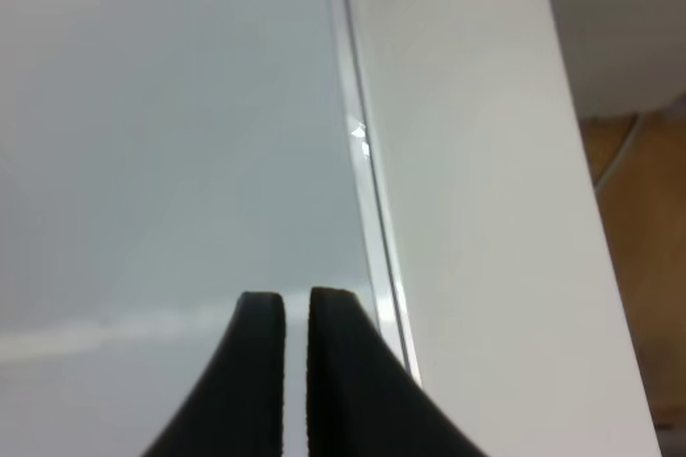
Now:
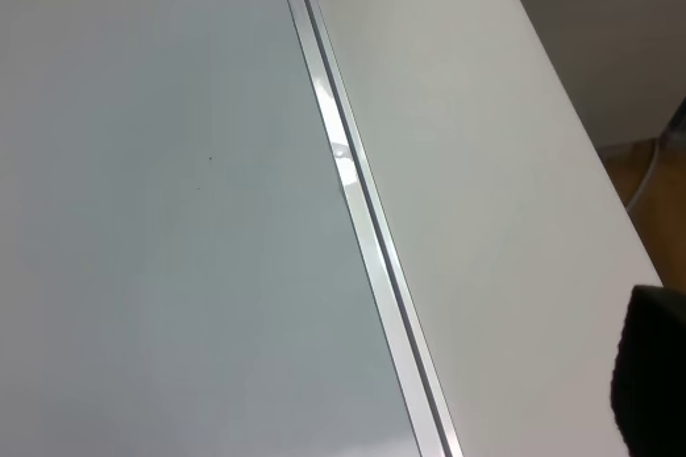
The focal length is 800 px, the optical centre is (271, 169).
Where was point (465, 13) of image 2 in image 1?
[544, 219]
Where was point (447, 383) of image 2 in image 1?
out of view
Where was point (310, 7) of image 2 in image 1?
[378, 203]
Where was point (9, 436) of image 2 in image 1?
out of view
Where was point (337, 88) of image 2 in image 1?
[403, 324]
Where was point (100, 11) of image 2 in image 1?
[149, 195]
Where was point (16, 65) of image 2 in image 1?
[58, 274]
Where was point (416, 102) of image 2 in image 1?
[485, 346]
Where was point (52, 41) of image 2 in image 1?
[96, 239]
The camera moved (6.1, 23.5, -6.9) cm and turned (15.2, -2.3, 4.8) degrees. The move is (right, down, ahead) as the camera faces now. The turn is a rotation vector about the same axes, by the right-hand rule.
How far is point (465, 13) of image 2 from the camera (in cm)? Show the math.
Same point in image 1: (544, 219)
Lens distortion: small
With the camera's turn undone = (544, 219) rotated by (-15.2, 2.3, -4.8) degrees = (608, 417)
Shift in y = 417 - 13 = 404 px
Pixels from centre = 417 - 169 = 248 px
Depth = (focal length × move down - pixels from centre × move ahead) / shift = (800 × 23.5 - 248 × (-6.9)) / 404 = (18800 - (-1711.2)) / 404 = 20511.2 / 404 = 50.8 cm
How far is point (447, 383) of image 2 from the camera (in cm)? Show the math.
Same point in image 1: out of view, so can't triangulate
Depth by eye ≈ 36.1 cm
